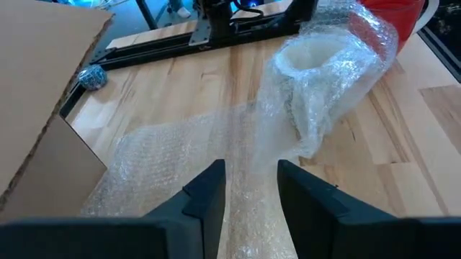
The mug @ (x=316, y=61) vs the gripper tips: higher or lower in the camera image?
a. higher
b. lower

a.

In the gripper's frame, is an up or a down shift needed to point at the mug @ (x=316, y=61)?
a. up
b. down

a.

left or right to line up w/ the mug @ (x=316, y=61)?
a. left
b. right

b.

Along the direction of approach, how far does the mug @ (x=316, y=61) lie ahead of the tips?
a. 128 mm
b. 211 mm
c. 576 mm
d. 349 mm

b.

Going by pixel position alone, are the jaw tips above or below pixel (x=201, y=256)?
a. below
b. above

b.

